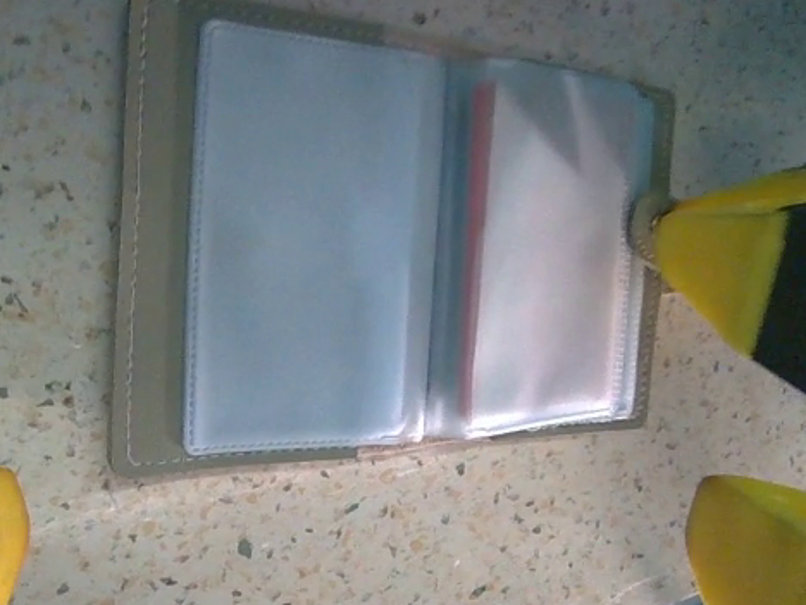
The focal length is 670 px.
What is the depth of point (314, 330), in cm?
15.7
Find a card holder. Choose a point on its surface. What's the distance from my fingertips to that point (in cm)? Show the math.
Where the fingertips would meet: pixel (353, 511), depth ≈ 9.3 cm
Card holder: pixel (372, 252), depth ≈ 16.0 cm
Ahead = object depth - fingertip depth = 16.0 - 9.3 = 6.7 cm
Right of the fingertips ≈ 0.6 cm
Down from the fingertips ≈ -3.7 cm
Straight-line distance = √(ahead² + right² + down²) = √(6.7² + 0.6² + (-3.7)²) = 7.7 cm
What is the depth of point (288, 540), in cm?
16.6
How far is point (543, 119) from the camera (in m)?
0.180
